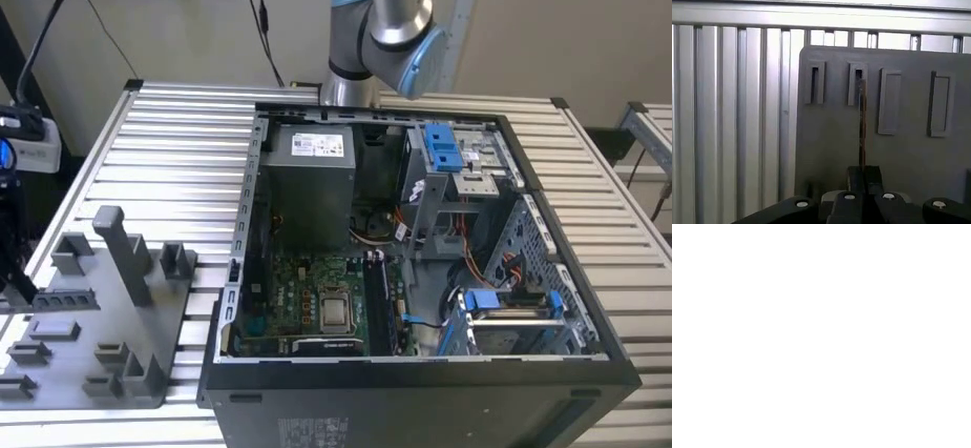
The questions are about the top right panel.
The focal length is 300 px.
Order pixel (703, 83) and pixel (843, 196) by distance to the camera: which is closest?
pixel (843, 196)
How long would a straight line from the grey tray at (913, 161) to pixel (777, 128) be? (Unit: millimetres)
129
How far does the grey tray at (913, 161) lie from the point of view of this shot? (Unit: millimetres)
270
Please tell me the depth of pixel (680, 192) as seen from the camera. (Unit: millimetres)
292
distance from pixel (843, 196) to pixel (703, 83)? (Unit: millimetres)
199
What's the camera's distance to pixel (723, 184)? (Unit: millimetres)
289
How much distance separates the camera from pixel (783, 88)? (Unit: millimetres)
274
Is distance camera to pixel (777, 128) smaller than 200 mm? True or false?
False
